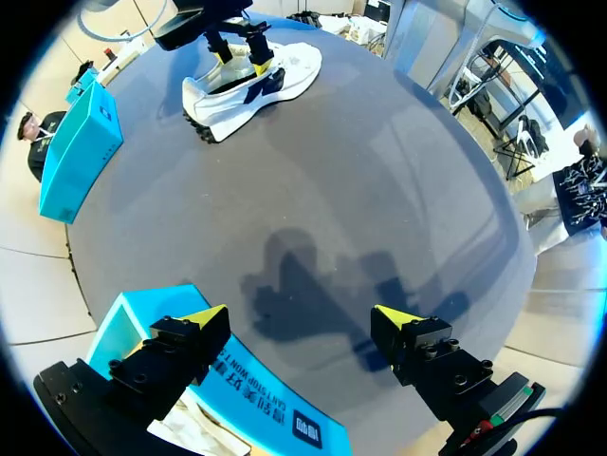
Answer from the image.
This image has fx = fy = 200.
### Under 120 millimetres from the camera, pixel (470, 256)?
no

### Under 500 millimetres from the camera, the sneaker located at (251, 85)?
yes

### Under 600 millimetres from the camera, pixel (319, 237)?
yes

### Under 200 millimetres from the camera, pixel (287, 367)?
no

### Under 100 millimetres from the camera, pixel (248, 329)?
no

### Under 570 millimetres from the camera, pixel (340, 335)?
yes

